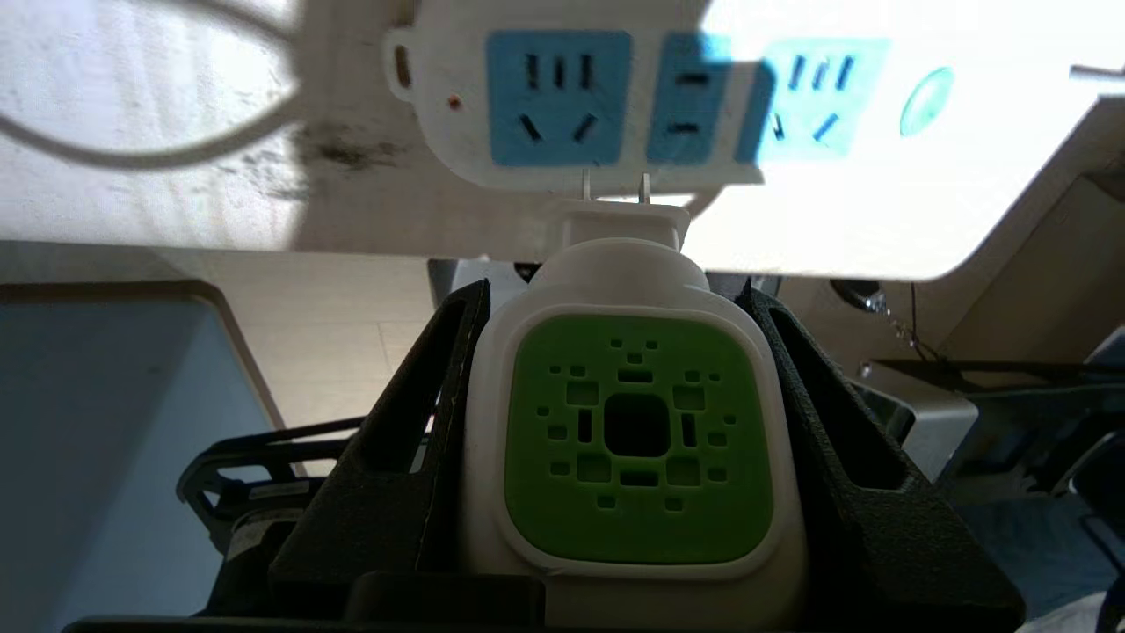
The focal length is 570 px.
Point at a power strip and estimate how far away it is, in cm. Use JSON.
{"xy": [622, 89], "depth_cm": 14.9}
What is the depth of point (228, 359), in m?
1.246
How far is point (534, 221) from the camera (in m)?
0.211
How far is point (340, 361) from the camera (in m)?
1.333
